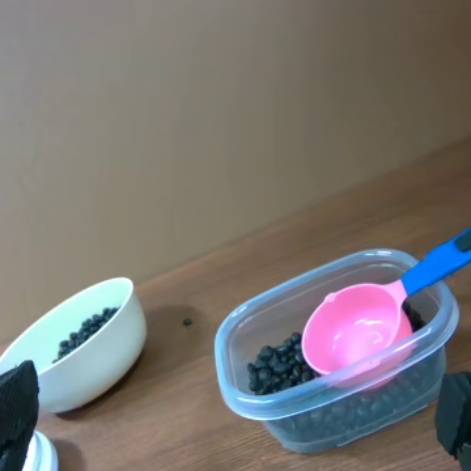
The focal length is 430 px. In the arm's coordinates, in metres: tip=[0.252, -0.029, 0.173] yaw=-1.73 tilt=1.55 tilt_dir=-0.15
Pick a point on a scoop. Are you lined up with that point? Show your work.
Scoop: at (357, 330)
Where the gripper would land, going straight down: below the picture
Offset right in the picture ≈ 0.028 m
Offset up in the picture ≈ 0.171 m
Picture right, in the arm's axes = (cos(yaw), sin(yaw)) = (cos(-1.73), sin(-1.73)) = (-0.159, -0.987)
Picture up, in the arm's axes = (-sin(yaw), cos(yaw)) = (0.987, -0.159)
Move = offset right × picture right + offset up × picture up = 0.028 × (-0.159, -0.987) + 0.171 × (0.987, -0.159) = (0.164, -0.055) m
Goal = tip + move = (0.252, -0.029) + (0.164, -0.055) = (0.416, -0.084) m
Length of the move = √(0.164² + (-0.055)²) = 0.173 m
Lined up (within 0.02 m)? 0.173 ≥ 0.02, so no
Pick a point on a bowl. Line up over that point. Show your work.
Bowl: at (98, 360)
Where the gripper would land, going straight down: below the picture
Offset right in the picture ≈ -0.207 m
Offset up in the picture ≈ 0.238 m
Picture right, in the arm's axes = (cos(yaw), sin(yaw)) = (cos(-1.73), sin(-1.73)) = (-0.159, -0.987)
Picture up, in the arm's axes = (-sin(yaw), cos(yaw)) = (0.987, -0.159)
Move = offset right × picture right + offset up × picture up = -0.207 × (-0.159, -0.987) + 0.238 × (0.987, -0.159) = (0.268, 0.166) m
Goal = tip + move = (0.252, -0.029) + (0.268, 0.166) = (0.520, 0.137) m
Length of the move = √(0.268² + 0.166²) = 0.315 m
Lined up already (within 0.02 m)? 0.315 ≥ 0.02, so no
